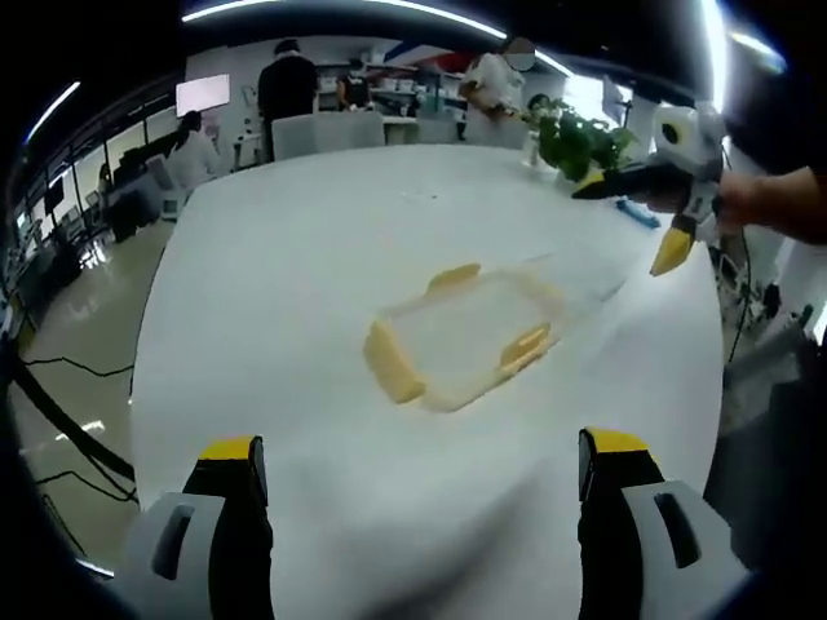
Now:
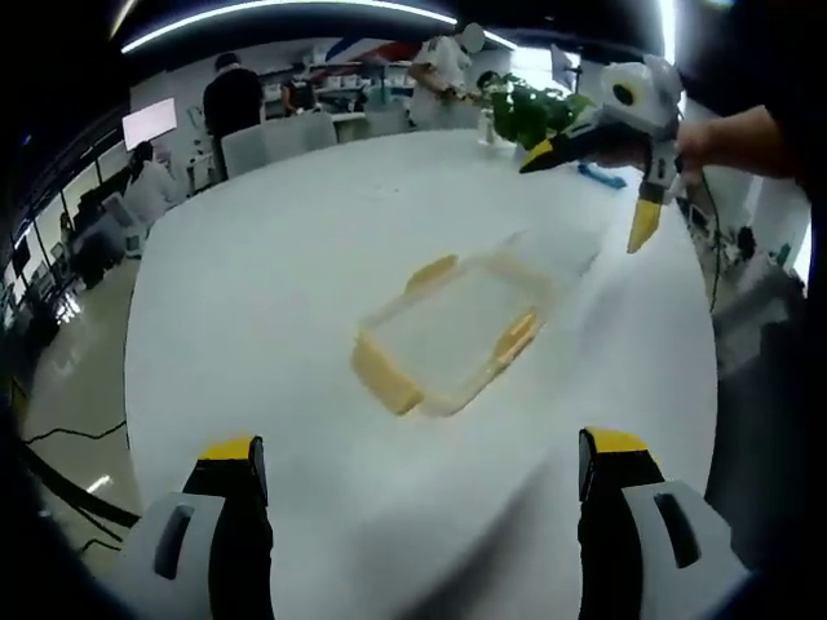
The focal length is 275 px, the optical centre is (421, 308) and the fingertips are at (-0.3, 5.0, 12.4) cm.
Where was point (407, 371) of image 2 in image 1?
[414, 364]
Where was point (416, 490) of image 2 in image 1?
[404, 477]
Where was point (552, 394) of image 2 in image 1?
[555, 407]
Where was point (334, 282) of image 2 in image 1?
[359, 274]
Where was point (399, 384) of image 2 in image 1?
[404, 374]
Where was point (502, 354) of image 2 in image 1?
[507, 363]
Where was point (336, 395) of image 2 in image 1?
[342, 378]
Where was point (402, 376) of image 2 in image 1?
[407, 368]
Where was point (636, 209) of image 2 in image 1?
[665, 235]
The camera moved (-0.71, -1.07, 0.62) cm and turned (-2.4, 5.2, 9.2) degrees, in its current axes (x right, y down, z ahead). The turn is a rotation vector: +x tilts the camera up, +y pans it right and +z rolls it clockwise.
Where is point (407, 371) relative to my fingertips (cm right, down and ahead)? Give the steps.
Match in image 1: (414, 364)
Lens distortion: small
Without the rotation = (414, 364) rotated by (2.4, -5.2, -9.2) degrees = (397, 355)
Shift in y = 355 - 371 = -16 px
Pixels from centre = 355 - 308 = 47 px
Depth = (focal length · move down - pixels from centre · move ahead) / shift = (275 · (-1.07) - 47 · 0.62) / (-16) = (-294.25 - 29.14) / (-16) = -323.39 / (-16) = 20.2 cm
Right of the camera = (x - centre x) · depth / focal length = (407 - 421) · 20.2 / 275 = -1.0 cm
Down from the camera = (y - centre y) · depth / focal length = (371 - 308) · 20.2 / 275 = 4.6 cm
From the fingertips = (right, down, depth) - fingertips = (-1.0, 4.6, 20.2) - (-0.3, 5.0, 12.4) = (-0.7, -0.4, 7.8) cm
Would closing now pinch that exact spot? no
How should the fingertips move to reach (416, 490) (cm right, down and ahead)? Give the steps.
Match in image 1: (404, 477)
Lens distortion: too large to triangulate
Depth by eye ≈ 14.0 cm
Right of the camera ≈ -0.3 cm
Down from the camera ≈ 11.0 cm
From the fingertips = (right, down, depth) - fingertips = (-0.3, 11.0, 14.0) - (-0.3, 5.0, 12.4) = (0.0, 6.0, 1.6) cm
Would closing now pinch that exact spot? no
